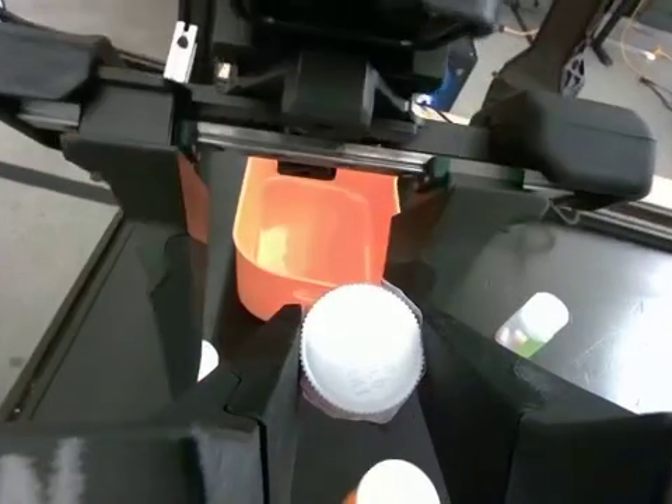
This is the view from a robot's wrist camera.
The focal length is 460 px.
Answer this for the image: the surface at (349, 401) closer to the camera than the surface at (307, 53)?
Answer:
Yes
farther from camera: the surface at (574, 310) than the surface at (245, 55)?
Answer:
Yes
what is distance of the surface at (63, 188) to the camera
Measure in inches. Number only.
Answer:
57.6
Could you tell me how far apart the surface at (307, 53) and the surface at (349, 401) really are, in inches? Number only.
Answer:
3.5
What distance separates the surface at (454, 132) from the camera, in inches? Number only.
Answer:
5.5
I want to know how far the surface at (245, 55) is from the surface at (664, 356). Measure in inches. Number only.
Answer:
20.4
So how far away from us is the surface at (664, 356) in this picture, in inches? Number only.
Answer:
18.3
